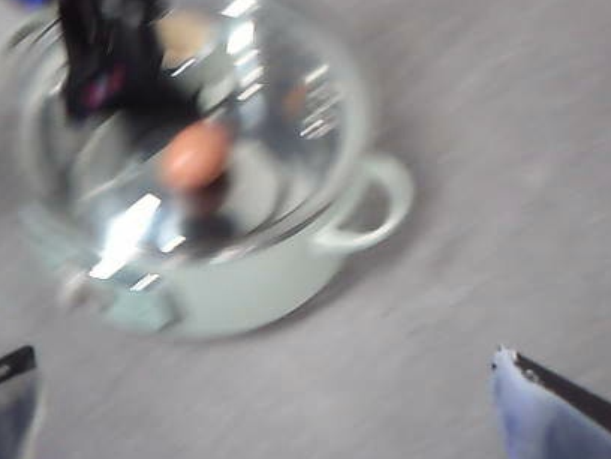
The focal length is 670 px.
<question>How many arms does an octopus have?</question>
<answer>An octopus has eight arms.</answer>
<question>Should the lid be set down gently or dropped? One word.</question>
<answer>Gently</answer>
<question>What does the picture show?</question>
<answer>A blurry view of a pale green pot with a shiny transparent lid on a grey surface, with gripper tips at the lower edges.</answer>
<question>Give the 3D distance separating the spot @ column 196, row 153 and the pot @ column 226, row 264. Answer in centimetres. No need to be exact.</question>
<answer>~12 cm.</answer>
<question>Compute the depth of the pot @ column 226, row 264 in camera coordinates. Answer in centimetres. No need to be exact.</question>
<answer>~39 cm.</answer>
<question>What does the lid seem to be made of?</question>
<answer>Clear glass</answer>
